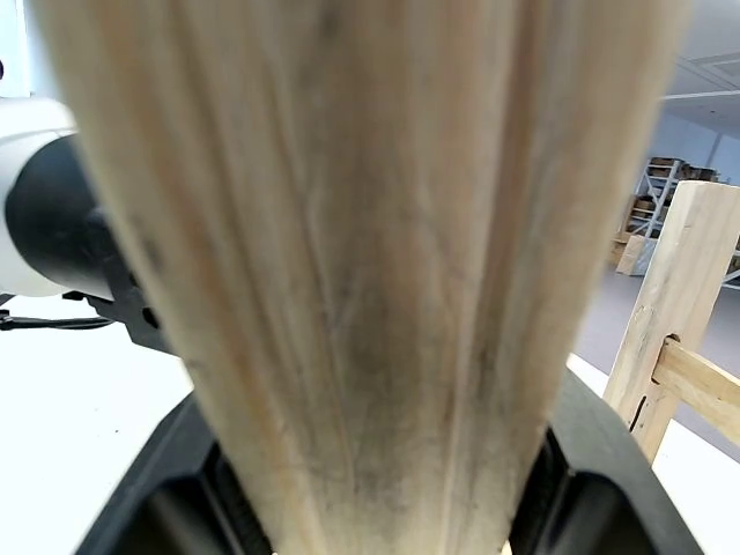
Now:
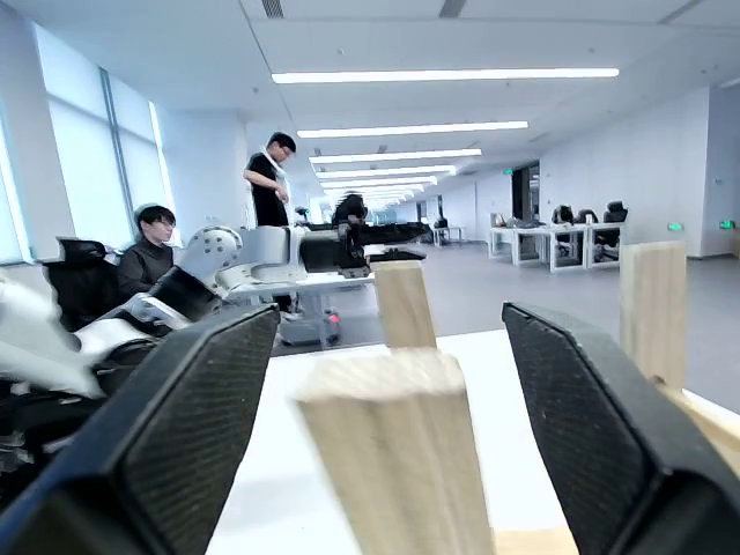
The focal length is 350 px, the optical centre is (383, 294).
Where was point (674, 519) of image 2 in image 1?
on the gripper
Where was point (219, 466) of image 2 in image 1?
on the gripper
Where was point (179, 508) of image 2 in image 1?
on the gripper
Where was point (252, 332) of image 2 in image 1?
on the gripper
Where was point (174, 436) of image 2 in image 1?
on the gripper
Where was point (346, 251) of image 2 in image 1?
moved
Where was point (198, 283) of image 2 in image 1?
moved
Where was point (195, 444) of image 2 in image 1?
on the gripper
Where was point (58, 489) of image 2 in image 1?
on the gripper
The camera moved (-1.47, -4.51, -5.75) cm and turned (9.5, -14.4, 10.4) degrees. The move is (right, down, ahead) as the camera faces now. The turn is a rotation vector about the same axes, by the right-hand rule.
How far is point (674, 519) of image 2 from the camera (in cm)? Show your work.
Match in image 1: it moves with the camera, so can't triangulate
Depth ≈ 5.0 cm
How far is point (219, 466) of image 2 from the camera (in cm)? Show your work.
Match in image 1: it moves with the camera, so can't triangulate
Depth ≈ 7.2 cm
